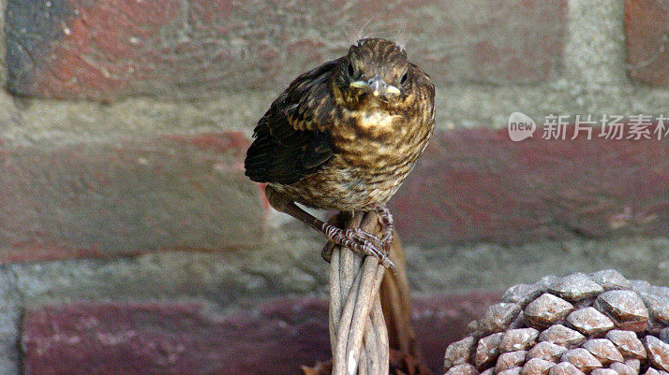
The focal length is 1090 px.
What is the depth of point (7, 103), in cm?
44.5
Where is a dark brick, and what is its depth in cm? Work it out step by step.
Pixel: (275, 24)
Edges: (9, 36), (564, 13)
Apparent span = √((564 - 9)² + (36 - 13)²) = 555 px
Actual span ≈ 22.9 cm
Depth = focal length · actual span / apparent span = 1090 · 22.9 / 555 = 45.0 cm
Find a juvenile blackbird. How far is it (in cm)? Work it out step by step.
Pixel: (346, 139)
Edges: (293, 216), (404, 51)
Apparent span = √((404 - 293)² + (216 - 51)²) = 199 px
Actual span ≈ 7.2 cm
Depth = focal length · actual span / apparent span = 1090 · 7.2 / 199 = 39.4 cm
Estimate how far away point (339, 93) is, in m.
0.397
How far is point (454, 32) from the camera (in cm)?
45.7
